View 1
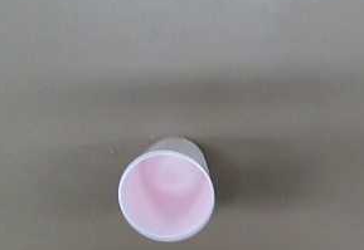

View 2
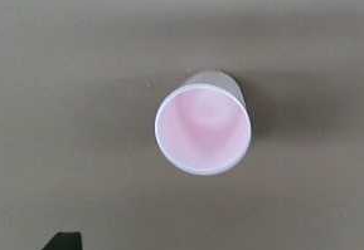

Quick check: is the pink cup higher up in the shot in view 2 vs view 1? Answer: Yes.
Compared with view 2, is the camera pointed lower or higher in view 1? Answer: Higher.
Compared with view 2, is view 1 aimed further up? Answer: Yes.
